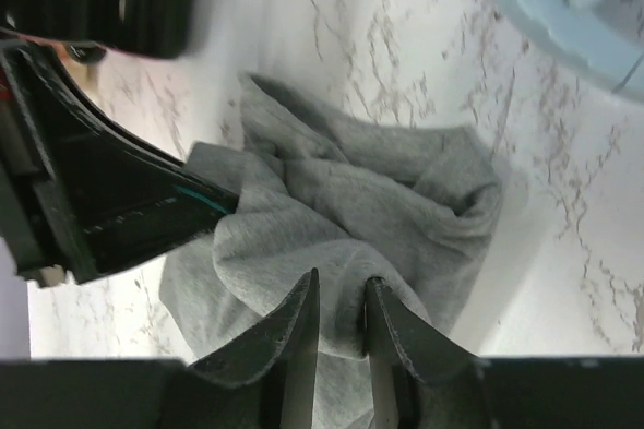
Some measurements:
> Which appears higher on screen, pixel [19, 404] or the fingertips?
the fingertips
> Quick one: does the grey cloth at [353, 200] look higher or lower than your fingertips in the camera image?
higher
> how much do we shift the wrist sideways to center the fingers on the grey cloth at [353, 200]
right 0.2 inches
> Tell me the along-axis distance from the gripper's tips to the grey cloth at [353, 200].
2.9 inches
